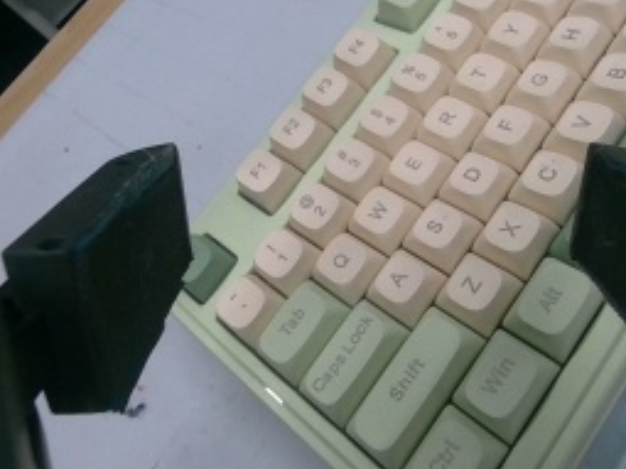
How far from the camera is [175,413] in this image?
0.204 metres

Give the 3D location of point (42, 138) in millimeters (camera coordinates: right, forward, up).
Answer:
(-167, 341, 60)

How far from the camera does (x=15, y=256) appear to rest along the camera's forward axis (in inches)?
2.83

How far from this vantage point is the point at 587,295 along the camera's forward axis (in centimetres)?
12.7

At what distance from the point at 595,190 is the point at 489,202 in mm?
59

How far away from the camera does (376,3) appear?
203 millimetres

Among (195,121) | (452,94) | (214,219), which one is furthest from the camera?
(195,121)

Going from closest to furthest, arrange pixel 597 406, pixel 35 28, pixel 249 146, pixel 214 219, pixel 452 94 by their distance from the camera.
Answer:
pixel 597 406 < pixel 452 94 < pixel 214 219 < pixel 249 146 < pixel 35 28

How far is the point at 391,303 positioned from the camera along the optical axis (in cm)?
14.9

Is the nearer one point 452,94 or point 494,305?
point 494,305

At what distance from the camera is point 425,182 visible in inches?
6.31

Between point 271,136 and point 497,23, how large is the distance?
0.086m

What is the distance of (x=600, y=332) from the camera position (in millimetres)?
128

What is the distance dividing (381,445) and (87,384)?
0.263ft

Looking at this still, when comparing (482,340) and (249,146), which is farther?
(249,146)

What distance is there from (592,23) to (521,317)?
0.096 meters

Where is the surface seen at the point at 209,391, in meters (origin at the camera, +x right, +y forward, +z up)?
(-0.037, 0.201, -0.057)

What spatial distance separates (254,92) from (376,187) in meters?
0.126

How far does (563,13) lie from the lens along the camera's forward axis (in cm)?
16.7

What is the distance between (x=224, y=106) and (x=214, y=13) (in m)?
0.080

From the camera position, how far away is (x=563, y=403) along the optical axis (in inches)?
4.93

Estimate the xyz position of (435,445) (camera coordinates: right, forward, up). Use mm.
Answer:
(30, 129, -51)

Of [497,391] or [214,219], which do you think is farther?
[214,219]
